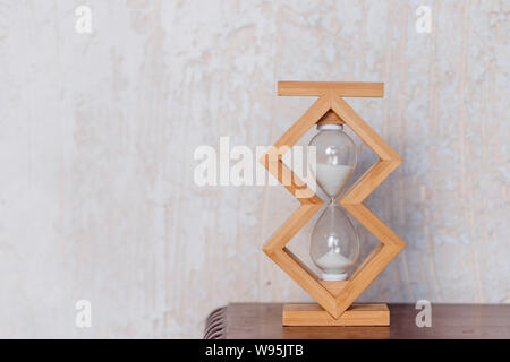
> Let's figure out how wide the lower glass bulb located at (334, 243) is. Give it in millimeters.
About 39 mm across.
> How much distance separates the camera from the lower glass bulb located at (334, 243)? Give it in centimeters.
That's 81 cm.
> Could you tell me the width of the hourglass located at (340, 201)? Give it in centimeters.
10 cm or so.
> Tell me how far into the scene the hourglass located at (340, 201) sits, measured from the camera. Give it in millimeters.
Somewhere near 808 mm.
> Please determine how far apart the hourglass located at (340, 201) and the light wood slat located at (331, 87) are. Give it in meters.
Somewhere around 0.09 m.
